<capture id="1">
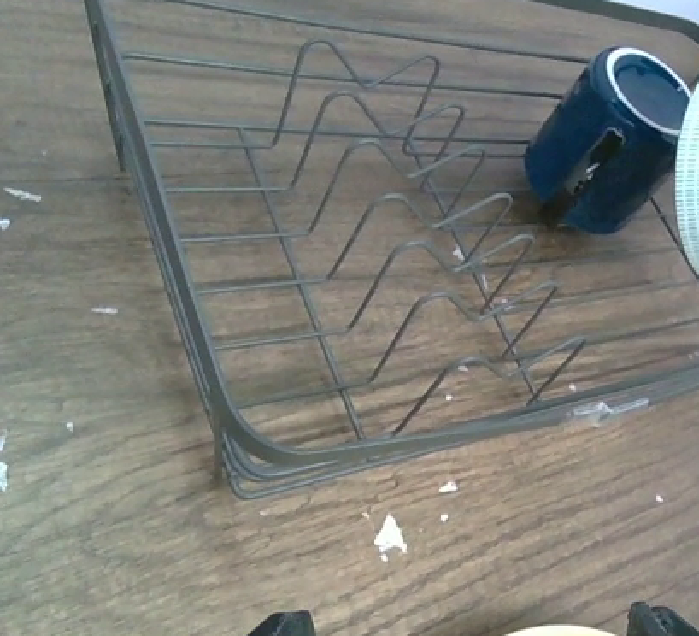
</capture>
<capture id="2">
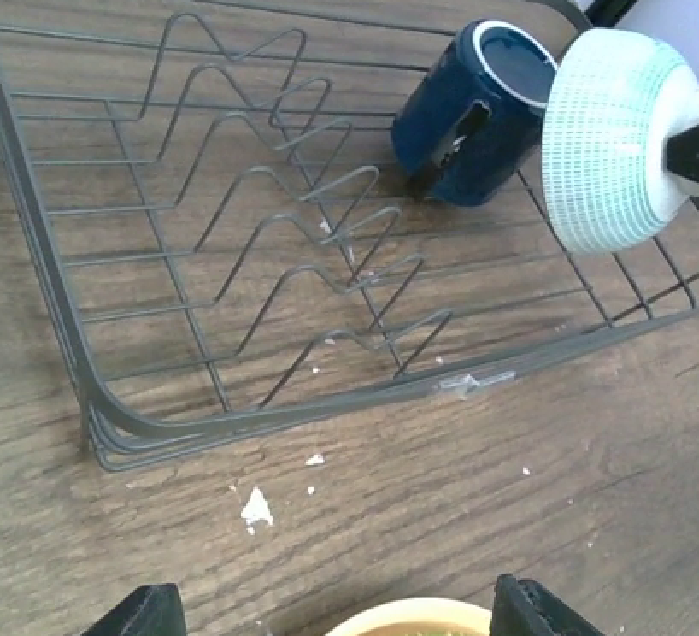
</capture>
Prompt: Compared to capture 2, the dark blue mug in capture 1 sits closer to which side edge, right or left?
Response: Right.

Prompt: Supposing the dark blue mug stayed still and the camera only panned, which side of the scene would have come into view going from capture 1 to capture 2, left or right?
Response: Right.

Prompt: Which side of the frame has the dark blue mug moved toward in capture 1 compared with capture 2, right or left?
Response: Right.

